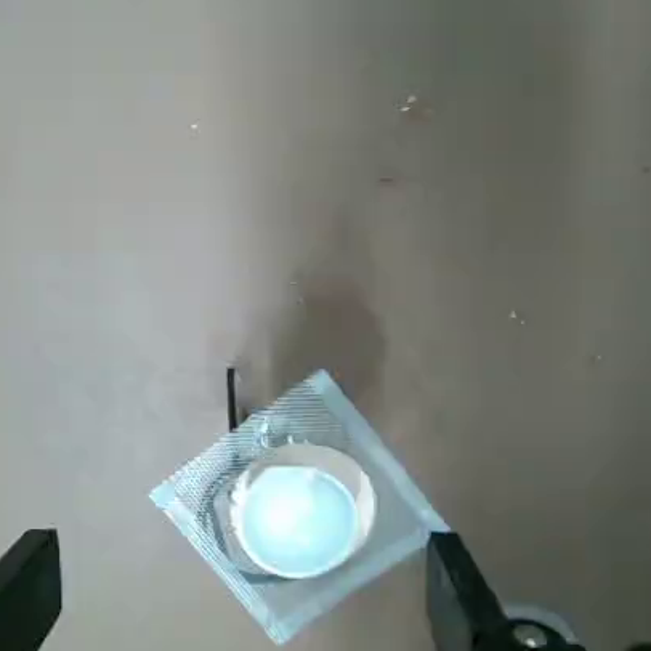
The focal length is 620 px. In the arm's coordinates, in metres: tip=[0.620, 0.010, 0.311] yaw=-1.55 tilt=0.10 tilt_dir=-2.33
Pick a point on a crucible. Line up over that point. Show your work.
Crucible: at (300, 518)
Spot straight below the gripper: (246, 325)
Error right in the image ≈ 0.028 m
Error up in the image ≈ -0.082 m
Image right, in the arm's axes = (cos(yaw), sin(yaw)) = (cos(-1.55), sin(-1.55)) = (0.021, -1.000)
Image up, in the arm's axes = (-sin(yaw), cos(yaw)) = (1.000, 0.021)
Move = error right × image right + error up × image up = 0.028 × (0.021, -1.000) + (-0.082) × (1.000, 0.021) = (-0.081, -0.030) m
Target = tip + move = (0.620, 0.010) + (-0.081, -0.030) = (0.539, -0.020) m
Distance to move = √((-0.081)² + (-0.030)²) = 0.086 m
Lined up before moving (within 0.02 m)? 0.086 ≥ 0.02, so no
